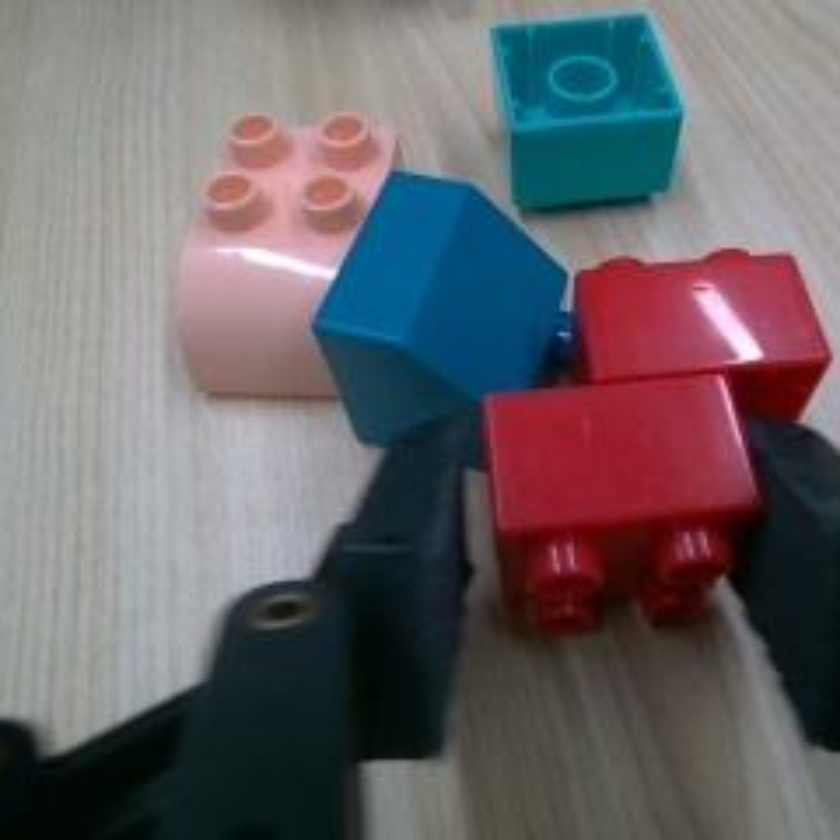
Turn the picture upside down. Is the red brick at column 621, row 474 now to the right or left of the blue block at column 435, row 323?
Left
Reading this photo right to left, which comes first, the blue block at column 435, row 323 or the red brick at column 621, row 474?
The red brick
